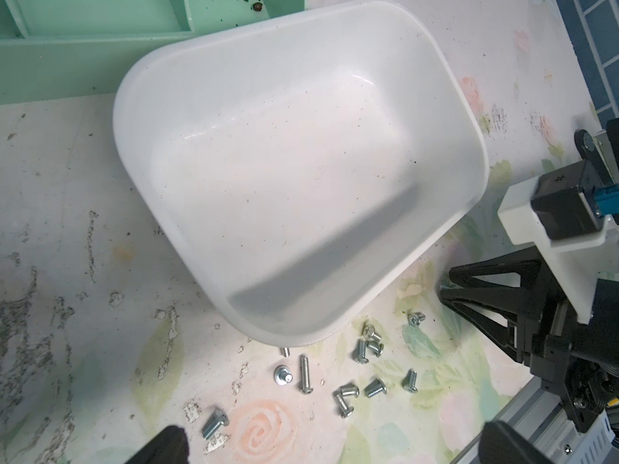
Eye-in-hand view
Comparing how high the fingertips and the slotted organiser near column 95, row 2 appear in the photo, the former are lower.
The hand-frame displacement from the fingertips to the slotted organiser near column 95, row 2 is 0.138 m to the left, 0.127 m up and 0.156 m forward.
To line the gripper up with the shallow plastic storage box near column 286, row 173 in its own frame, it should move 0.039 m to the left and 0.029 m up.
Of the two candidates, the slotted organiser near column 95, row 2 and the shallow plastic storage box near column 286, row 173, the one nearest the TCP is the shallow plastic storage box.
